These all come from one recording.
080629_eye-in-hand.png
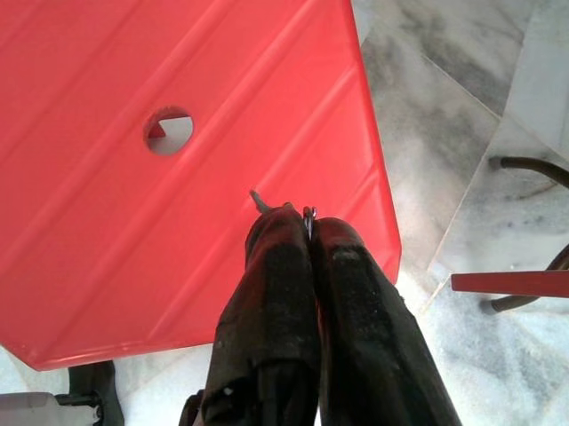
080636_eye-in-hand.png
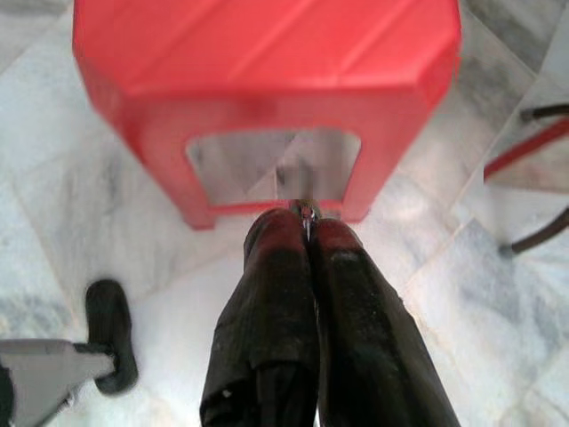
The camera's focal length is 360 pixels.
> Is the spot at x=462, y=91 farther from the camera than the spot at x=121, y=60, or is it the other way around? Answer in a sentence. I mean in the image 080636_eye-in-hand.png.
Between the spot at x=462, y=91 and the spot at x=121, y=60, the one lying at greater depth is the spot at x=462, y=91.
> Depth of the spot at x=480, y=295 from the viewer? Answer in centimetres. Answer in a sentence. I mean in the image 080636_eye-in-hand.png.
From the lens, the spot at x=480, y=295 is about 64.5 centimetres away.
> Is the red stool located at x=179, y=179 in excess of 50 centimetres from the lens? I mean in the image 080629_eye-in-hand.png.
No
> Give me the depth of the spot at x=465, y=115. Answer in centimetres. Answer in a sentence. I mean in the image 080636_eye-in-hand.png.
Looking through the camera, the spot at x=465, y=115 is about 69.4 centimetres away.
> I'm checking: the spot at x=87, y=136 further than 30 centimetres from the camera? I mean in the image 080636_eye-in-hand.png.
Yes
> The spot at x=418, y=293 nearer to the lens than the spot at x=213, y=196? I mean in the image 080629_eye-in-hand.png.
No
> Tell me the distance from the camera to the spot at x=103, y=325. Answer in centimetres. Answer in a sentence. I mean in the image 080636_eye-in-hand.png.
In camera coordinates, the spot at x=103, y=325 has a depth of 57.6 centimetres.
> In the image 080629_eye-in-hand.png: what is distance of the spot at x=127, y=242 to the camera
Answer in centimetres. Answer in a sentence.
In camera coordinates, the spot at x=127, y=242 has a depth of 21.3 centimetres.
